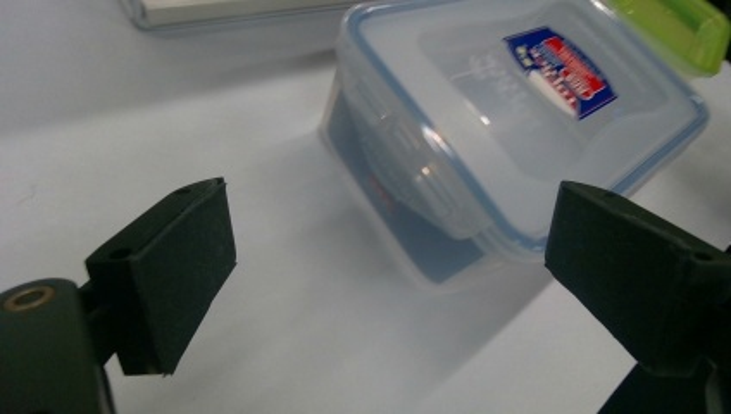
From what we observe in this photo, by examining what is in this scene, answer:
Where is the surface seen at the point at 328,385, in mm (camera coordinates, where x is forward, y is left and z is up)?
(145, 15, -69)

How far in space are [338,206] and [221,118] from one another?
7.4 cm

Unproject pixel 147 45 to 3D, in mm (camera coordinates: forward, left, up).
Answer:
(194, 114, 84)

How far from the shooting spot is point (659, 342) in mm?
67

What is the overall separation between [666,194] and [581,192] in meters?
0.268

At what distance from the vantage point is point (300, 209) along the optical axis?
178 millimetres

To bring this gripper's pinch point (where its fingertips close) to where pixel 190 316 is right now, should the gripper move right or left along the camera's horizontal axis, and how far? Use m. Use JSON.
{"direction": "left", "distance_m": 0.047}

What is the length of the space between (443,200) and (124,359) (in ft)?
0.333

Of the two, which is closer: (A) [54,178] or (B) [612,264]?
(B) [612,264]

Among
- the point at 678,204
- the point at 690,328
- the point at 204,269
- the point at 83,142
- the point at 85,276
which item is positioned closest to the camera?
the point at 690,328

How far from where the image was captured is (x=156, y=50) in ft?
0.636

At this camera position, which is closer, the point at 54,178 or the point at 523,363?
the point at 54,178

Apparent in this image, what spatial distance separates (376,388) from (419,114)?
0.109 m

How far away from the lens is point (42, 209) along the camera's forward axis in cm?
14.2

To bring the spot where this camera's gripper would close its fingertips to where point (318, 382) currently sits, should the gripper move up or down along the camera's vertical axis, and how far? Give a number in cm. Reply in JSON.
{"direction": "down", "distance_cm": 6.0}

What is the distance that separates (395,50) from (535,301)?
0.473 feet

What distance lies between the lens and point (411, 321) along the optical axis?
169 mm

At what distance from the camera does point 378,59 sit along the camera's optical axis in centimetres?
14.1

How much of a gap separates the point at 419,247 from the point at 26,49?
0.667 ft

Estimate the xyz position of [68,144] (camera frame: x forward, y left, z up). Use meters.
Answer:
(0.157, 0.126, 0.027)

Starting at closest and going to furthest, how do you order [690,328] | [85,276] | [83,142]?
[690,328], [85,276], [83,142]

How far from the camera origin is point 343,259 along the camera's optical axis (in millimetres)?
173

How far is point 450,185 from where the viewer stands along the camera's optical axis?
13.0cm

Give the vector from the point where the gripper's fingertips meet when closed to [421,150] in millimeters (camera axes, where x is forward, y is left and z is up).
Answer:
(21, -10, 28)

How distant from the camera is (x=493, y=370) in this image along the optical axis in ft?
0.560

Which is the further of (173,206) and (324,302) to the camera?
(324,302)

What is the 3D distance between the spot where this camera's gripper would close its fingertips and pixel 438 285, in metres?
0.078
